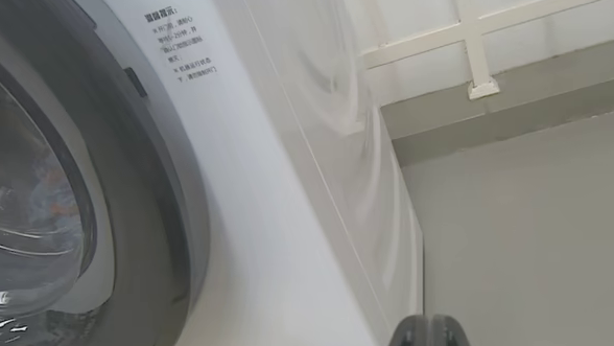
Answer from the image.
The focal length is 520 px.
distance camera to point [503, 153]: 1135 mm
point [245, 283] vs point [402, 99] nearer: Point [245, 283]
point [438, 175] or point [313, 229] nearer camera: Point [313, 229]
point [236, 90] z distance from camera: 396 mm
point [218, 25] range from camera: 380 mm
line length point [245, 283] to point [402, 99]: 1018 mm
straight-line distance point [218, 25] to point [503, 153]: 901 mm
